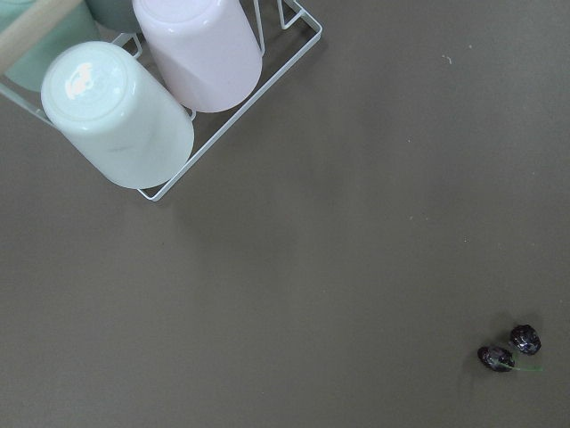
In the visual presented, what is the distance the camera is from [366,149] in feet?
1.290

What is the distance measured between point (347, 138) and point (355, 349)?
0.643 feet

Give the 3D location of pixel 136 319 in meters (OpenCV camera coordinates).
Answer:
(-0.134, 0.093, 0.373)

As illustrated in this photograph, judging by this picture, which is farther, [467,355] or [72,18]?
[467,355]

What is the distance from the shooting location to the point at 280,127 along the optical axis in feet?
1.287

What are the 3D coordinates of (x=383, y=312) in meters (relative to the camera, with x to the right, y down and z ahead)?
(0.090, 0.088, 0.381)

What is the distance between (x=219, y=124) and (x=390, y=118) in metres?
0.163

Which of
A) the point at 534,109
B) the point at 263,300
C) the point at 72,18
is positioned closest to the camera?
the point at 72,18

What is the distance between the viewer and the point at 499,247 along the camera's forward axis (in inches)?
15.34

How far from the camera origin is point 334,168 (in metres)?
0.391

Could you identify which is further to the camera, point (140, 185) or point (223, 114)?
point (223, 114)

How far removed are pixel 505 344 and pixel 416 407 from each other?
0.101m

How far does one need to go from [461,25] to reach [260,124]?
0.729 feet

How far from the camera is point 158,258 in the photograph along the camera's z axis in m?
0.378

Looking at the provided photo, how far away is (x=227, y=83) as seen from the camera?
281mm

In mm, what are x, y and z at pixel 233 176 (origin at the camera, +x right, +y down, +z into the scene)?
(-48, -38, 387)

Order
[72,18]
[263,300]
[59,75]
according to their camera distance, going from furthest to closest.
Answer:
1. [263,300]
2. [72,18]
3. [59,75]

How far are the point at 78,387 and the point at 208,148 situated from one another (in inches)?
9.57

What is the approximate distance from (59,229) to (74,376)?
5.19 inches

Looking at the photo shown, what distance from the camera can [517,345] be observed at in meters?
0.366

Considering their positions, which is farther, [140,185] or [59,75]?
[140,185]

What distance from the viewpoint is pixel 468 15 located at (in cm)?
40.8

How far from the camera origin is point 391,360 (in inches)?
14.86
